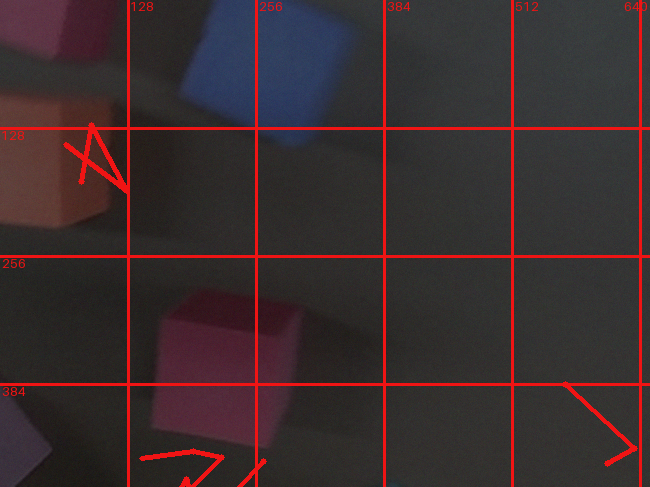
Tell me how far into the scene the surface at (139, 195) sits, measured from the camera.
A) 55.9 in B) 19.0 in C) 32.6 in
B

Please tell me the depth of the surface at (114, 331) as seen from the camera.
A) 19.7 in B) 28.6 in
A

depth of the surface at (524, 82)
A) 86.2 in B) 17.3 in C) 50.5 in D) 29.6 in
B

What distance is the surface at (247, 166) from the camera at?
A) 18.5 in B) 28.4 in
A

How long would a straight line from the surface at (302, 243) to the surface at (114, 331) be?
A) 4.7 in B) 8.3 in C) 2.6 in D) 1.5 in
A

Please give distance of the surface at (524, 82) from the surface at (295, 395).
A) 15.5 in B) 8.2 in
B

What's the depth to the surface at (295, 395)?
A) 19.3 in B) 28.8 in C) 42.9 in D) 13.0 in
A

